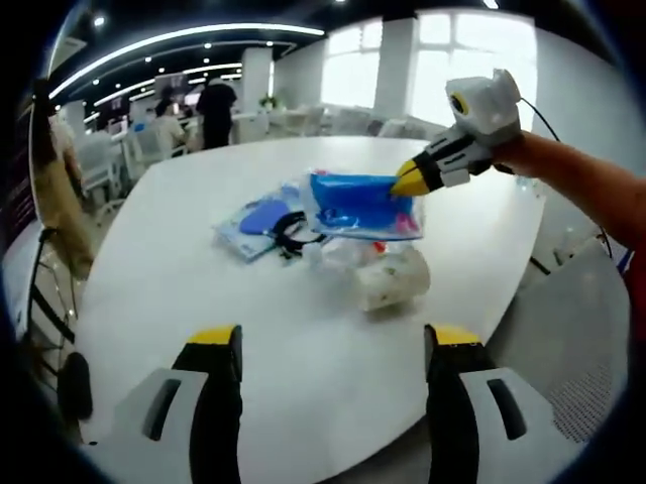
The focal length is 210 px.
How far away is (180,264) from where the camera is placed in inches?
10.85

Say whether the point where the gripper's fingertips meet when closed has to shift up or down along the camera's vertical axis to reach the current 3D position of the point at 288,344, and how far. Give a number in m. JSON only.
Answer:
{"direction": "down", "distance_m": 0.066}

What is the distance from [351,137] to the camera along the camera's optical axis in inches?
48.75

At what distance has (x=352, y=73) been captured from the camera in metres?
3.07

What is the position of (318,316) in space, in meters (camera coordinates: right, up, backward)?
(-0.016, -0.095, -0.240)

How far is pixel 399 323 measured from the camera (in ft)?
0.78

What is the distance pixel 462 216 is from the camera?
491 millimetres

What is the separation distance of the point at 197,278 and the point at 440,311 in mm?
344

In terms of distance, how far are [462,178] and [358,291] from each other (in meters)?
0.17

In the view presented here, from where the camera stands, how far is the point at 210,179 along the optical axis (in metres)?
0.55

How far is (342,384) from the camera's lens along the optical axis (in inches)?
6.78

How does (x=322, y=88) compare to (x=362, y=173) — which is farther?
(x=322, y=88)

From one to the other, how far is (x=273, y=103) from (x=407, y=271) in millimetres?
3556

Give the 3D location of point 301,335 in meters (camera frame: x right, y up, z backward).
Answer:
(-0.034, -0.110, -0.217)

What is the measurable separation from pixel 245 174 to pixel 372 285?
53.0 centimetres

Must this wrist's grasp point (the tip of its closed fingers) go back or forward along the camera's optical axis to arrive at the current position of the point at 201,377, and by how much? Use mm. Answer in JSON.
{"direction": "back", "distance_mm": 69}

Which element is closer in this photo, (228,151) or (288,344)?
(288,344)

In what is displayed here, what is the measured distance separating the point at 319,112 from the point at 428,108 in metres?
1.49

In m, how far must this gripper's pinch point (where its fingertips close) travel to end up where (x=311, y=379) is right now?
0.10

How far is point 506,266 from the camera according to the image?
33.2 centimetres

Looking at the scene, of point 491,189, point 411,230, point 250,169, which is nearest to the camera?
point 411,230

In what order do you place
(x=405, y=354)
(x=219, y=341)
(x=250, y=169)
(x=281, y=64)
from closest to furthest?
(x=219, y=341), (x=405, y=354), (x=250, y=169), (x=281, y=64)

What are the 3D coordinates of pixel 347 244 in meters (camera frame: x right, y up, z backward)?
(0.022, -0.012, -0.289)

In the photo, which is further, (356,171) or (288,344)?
(356,171)

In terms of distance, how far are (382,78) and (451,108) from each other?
3.35 metres

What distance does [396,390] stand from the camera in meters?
0.17

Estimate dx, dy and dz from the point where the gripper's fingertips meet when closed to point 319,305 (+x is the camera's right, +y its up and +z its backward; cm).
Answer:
(-1.3, -3.5, -12.9)
